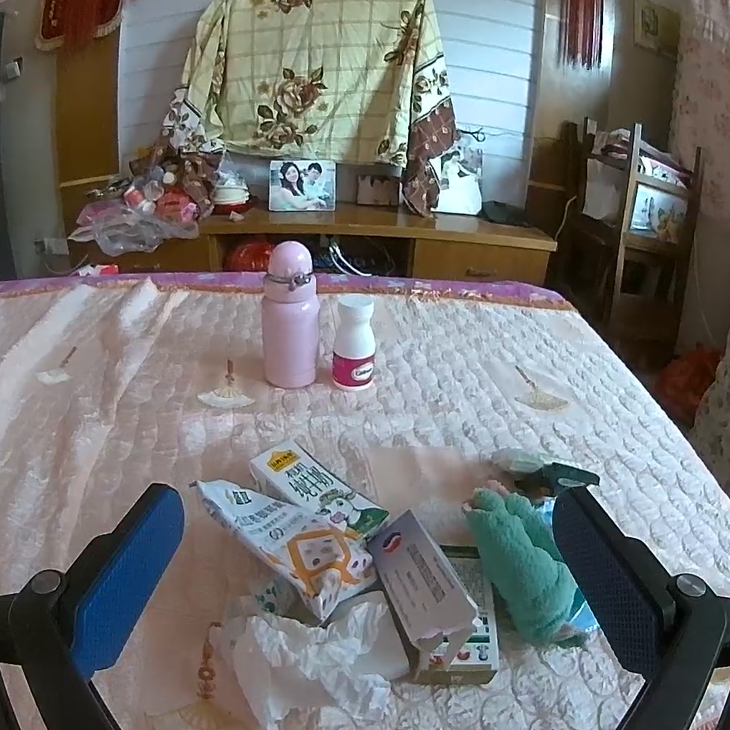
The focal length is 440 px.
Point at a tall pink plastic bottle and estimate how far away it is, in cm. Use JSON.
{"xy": [288, 288], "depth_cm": 46.3}
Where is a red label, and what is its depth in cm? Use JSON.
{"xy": [352, 372], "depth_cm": 51.8}
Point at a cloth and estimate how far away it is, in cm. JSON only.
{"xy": [332, 68], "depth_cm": 134.1}
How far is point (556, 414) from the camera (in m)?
0.56
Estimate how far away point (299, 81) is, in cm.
136.1
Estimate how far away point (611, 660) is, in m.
0.25
